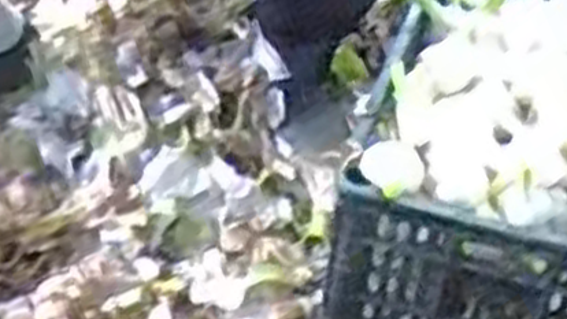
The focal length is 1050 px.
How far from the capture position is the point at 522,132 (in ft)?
3.08

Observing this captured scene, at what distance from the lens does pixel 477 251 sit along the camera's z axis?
88.5cm

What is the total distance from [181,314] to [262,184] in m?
0.20

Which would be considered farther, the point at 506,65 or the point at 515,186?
the point at 506,65

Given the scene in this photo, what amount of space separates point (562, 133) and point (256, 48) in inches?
17.12

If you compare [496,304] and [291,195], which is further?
[291,195]

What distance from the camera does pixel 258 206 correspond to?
1.15m

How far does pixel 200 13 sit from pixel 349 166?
22.75 inches

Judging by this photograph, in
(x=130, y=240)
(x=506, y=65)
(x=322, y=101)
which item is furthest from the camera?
(x=322, y=101)

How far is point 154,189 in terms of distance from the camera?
3.715 ft

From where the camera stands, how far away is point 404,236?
89.6cm

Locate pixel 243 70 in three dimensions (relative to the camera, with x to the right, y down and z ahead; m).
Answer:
(-0.047, -0.104, 1.236)

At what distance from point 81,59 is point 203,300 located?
36.1 centimetres

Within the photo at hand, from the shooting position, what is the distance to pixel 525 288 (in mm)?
893

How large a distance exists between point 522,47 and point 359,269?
0.914 feet

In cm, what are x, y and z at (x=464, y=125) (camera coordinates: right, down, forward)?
(16.5, -3.1, 95.7)

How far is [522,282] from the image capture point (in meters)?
0.89

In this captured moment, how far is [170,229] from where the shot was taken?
1120mm

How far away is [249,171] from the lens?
1165 mm

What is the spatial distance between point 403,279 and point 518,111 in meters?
0.19

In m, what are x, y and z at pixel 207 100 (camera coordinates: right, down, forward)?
(-0.089, -0.069, 1.238)

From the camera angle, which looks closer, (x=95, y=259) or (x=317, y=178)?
(x=95, y=259)

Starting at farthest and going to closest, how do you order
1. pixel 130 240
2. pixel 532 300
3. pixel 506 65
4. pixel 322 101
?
pixel 322 101 → pixel 130 240 → pixel 506 65 → pixel 532 300
